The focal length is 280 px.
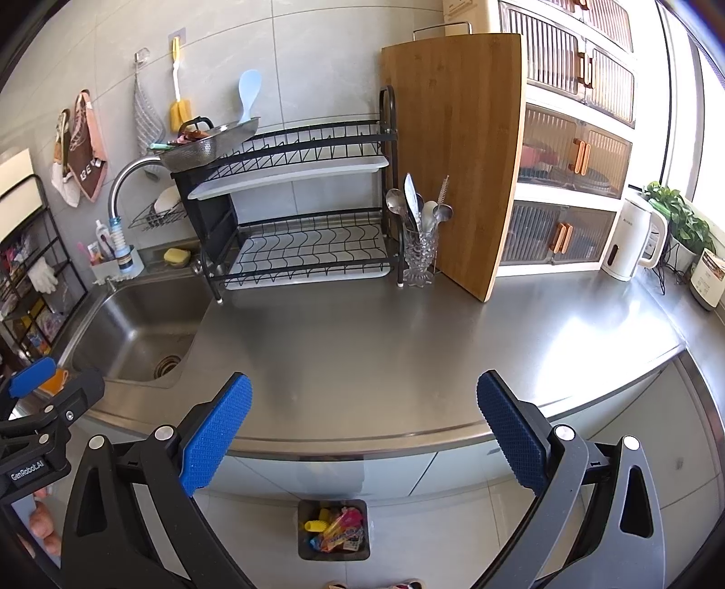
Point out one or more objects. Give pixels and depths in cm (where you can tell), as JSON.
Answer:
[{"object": "white kettle", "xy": [633, 239]}, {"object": "upright wooden cutting board", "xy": [456, 153], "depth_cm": 42.7}]

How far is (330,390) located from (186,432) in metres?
0.350

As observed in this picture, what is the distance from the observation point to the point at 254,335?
0.498m

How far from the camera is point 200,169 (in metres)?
0.367

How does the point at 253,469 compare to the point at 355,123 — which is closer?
the point at 253,469

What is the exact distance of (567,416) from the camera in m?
0.337

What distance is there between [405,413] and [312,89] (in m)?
0.686

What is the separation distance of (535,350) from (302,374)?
1.336ft

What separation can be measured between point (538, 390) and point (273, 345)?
45.8 centimetres

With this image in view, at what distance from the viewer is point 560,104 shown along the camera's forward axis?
32.3 centimetres

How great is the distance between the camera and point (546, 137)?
377mm

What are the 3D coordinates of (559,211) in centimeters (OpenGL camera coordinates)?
(43.5, 19.0, -48.0)

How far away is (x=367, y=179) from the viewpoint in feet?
2.209

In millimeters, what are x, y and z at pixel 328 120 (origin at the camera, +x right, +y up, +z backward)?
(-79, 423, -566)

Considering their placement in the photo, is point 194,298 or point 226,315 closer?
point 226,315

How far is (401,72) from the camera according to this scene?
426 millimetres

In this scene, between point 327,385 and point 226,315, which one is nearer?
point 327,385

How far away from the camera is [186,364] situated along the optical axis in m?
0.442
